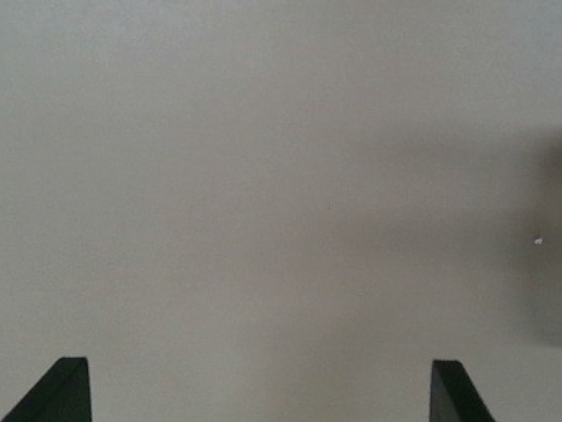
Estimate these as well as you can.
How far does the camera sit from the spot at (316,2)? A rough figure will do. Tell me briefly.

The range from the camera to the spot at (316,2) is 0.59 m.

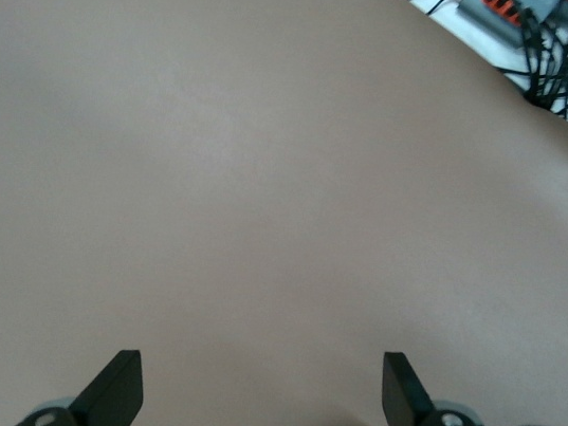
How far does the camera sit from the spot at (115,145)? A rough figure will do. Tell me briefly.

The range from the camera to the spot at (115,145) is 0.53 m.

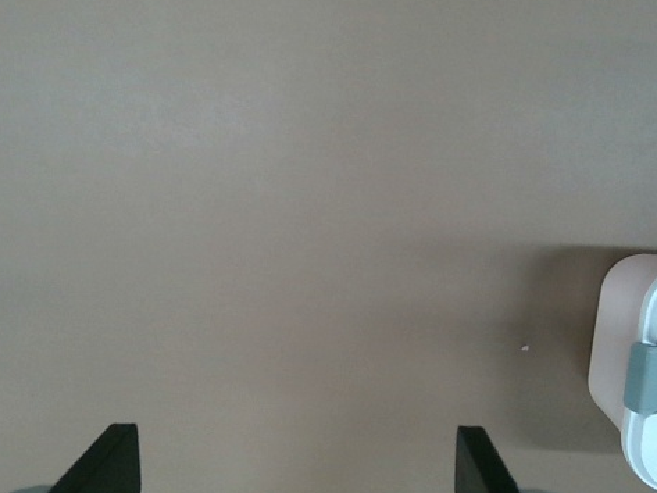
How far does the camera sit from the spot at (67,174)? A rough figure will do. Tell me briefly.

The range from the camera to the spot at (67,174) is 0.62 m.

